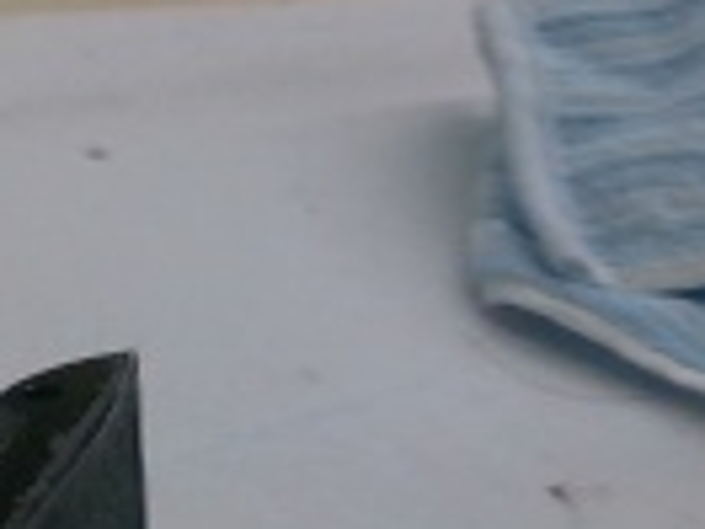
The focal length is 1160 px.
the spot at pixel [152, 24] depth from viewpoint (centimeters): 39.2
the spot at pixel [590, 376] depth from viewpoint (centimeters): 26.5
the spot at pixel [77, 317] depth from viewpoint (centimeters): 24.6
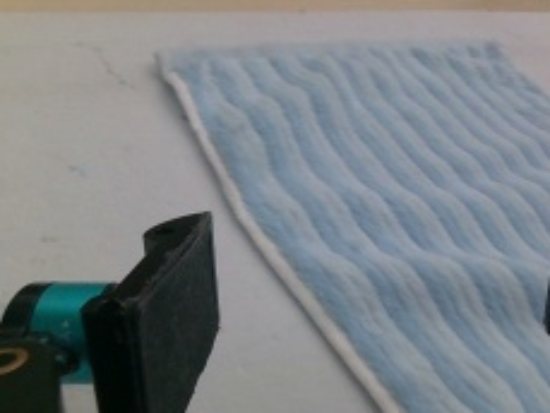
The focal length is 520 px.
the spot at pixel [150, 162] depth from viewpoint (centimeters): 21.7
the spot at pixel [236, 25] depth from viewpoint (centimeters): 31.5
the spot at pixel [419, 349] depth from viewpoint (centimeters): 17.9
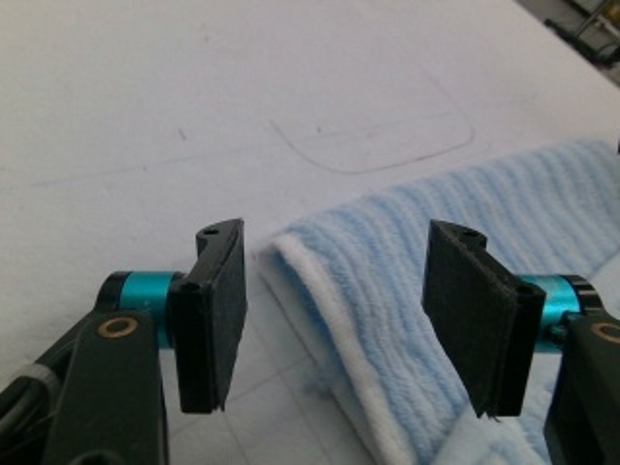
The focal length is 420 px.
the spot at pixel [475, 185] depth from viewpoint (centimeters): 21.3
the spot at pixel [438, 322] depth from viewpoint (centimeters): 9.8
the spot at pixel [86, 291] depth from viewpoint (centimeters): 10.9
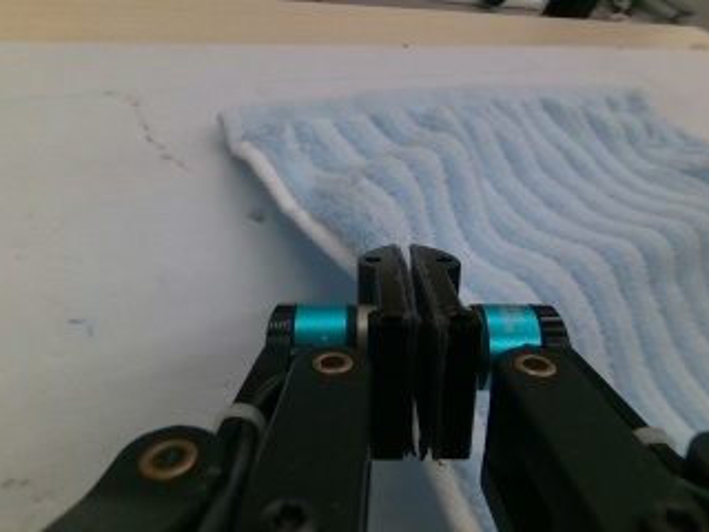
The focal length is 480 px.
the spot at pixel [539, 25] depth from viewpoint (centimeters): 33.9
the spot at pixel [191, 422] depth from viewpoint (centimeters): 10.9
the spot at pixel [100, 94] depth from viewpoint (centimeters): 16.2
